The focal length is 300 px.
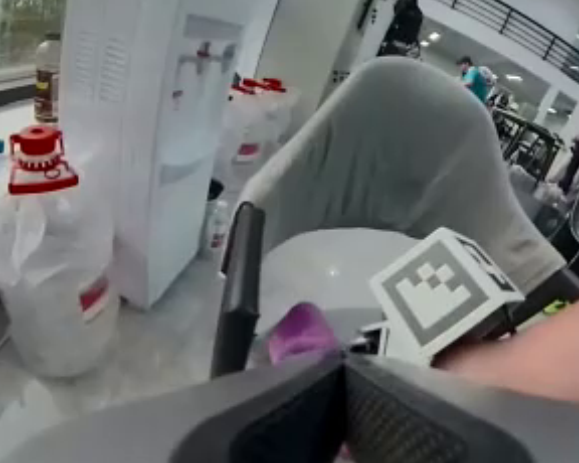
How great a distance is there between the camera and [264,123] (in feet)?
4.729

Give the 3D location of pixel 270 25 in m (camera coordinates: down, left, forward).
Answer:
(-1.125, 0.141, 1.475)

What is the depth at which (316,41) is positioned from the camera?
1.454 m

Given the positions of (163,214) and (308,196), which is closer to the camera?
(308,196)

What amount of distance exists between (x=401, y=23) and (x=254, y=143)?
8.029 feet

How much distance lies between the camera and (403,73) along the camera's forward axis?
0.380 metres

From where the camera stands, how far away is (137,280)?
2.546 ft

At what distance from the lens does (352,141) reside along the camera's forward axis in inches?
15.64

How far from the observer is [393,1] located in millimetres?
2226

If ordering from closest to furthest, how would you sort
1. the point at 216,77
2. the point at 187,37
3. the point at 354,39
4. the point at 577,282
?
the point at 577,282 < the point at 187,37 < the point at 216,77 < the point at 354,39

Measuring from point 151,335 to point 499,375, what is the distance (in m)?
0.848

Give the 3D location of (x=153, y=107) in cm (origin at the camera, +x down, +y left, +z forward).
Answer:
(-21.9, 25.2, 51.9)

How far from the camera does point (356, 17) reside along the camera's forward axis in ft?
4.744

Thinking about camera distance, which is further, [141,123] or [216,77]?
[216,77]

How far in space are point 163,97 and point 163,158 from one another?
0.411 ft

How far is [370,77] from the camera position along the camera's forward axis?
0.367 m

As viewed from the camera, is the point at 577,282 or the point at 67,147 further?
the point at 67,147

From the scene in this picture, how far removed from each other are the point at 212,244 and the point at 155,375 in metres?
0.456

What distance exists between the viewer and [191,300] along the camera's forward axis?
3.068 feet

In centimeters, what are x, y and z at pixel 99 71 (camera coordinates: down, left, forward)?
(-29.0, 36.9, 50.1)

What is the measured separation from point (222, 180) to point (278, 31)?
3.061ft

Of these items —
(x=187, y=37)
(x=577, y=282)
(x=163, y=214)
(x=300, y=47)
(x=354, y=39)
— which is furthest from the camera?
(x=354, y=39)

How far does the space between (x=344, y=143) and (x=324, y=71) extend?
1361 mm
